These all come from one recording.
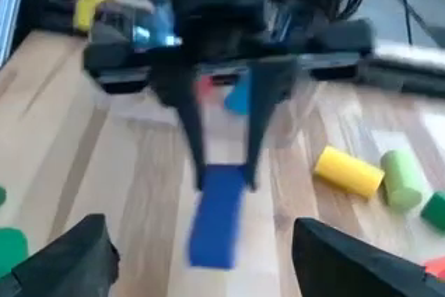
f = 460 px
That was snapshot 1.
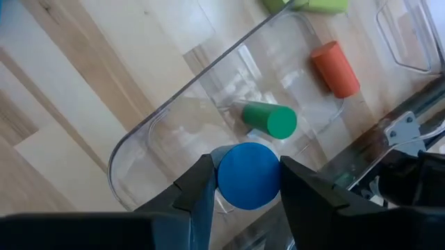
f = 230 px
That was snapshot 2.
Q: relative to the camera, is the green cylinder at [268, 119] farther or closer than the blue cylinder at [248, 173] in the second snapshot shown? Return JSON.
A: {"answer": "farther"}
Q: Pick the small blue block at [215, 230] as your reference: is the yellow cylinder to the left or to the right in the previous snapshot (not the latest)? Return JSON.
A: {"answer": "right"}
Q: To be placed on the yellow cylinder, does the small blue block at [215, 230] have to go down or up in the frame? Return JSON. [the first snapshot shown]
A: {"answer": "up"}
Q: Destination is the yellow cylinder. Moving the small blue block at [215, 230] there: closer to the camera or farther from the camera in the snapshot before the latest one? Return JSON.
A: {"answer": "farther"}
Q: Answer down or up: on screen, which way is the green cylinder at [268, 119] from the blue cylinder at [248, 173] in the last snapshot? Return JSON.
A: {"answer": "up"}
